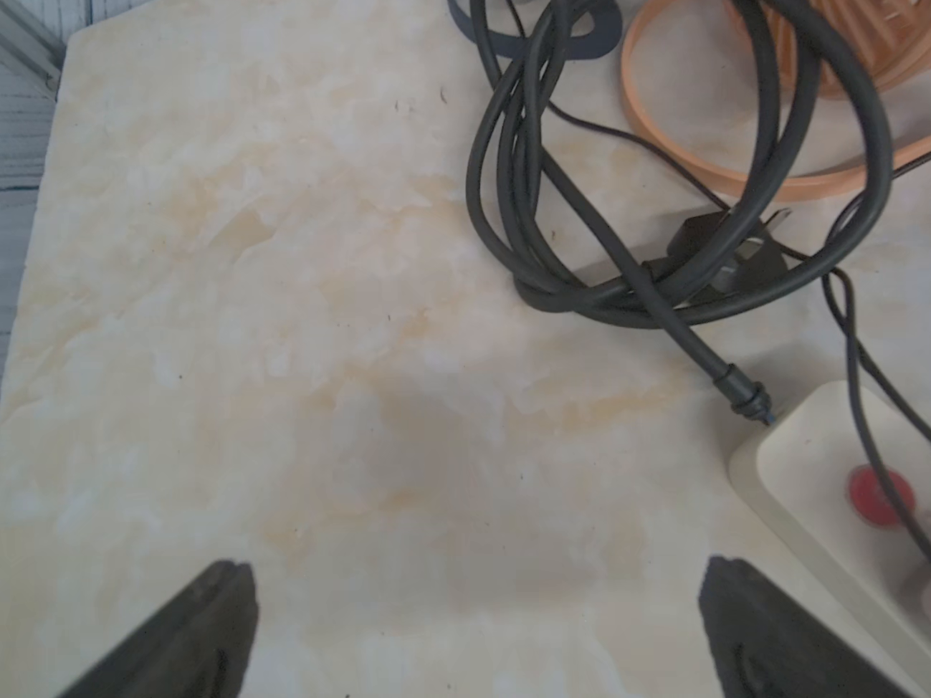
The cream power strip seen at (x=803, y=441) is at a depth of 15.5 cm.
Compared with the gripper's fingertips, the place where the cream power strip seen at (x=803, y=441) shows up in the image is higher.
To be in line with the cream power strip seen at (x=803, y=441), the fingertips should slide 10.9 cm right.
